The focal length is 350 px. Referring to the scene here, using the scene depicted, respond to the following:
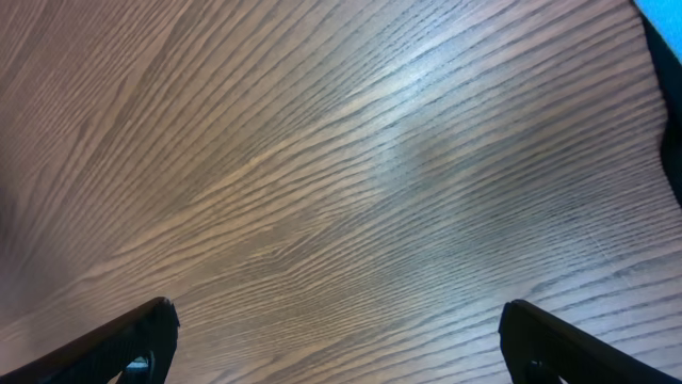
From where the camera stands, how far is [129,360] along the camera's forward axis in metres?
0.07

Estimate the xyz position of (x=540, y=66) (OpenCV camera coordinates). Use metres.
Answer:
(0.110, -0.067, 0.186)

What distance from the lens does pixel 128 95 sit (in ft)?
0.98

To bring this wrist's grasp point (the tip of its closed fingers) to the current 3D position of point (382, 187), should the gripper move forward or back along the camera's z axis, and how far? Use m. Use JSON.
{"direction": "forward", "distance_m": 0.144}

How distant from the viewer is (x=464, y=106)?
0.21 metres

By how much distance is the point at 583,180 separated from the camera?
19.4cm

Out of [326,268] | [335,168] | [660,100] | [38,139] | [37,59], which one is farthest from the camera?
[38,139]

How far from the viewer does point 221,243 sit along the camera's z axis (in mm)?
307

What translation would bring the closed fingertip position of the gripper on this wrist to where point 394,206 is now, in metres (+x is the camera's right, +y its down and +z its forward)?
(0.040, -0.024, 0.144)

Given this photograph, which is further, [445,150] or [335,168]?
[335,168]

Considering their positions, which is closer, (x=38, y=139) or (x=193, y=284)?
(x=193, y=284)

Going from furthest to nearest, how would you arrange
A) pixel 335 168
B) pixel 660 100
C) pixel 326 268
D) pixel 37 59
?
pixel 37 59, pixel 326 268, pixel 335 168, pixel 660 100

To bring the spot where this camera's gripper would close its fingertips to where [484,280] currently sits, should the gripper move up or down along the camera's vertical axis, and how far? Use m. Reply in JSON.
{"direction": "down", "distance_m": 0.025}

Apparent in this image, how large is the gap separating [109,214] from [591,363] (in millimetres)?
405

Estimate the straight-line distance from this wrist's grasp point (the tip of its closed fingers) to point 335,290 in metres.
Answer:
0.19

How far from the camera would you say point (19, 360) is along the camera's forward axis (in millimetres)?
525

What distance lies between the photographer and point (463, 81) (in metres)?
0.20

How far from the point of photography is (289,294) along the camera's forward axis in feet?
0.97

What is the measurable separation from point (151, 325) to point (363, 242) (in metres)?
0.18

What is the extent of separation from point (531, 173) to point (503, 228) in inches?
1.51

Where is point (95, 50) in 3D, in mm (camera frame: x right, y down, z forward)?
(-211, -122, 298)

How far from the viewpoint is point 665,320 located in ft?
0.65

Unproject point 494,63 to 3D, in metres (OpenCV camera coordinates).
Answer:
(0.089, -0.072, 0.194)

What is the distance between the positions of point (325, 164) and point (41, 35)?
0.990 ft

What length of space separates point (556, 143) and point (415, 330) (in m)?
0.16

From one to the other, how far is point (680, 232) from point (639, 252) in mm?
20
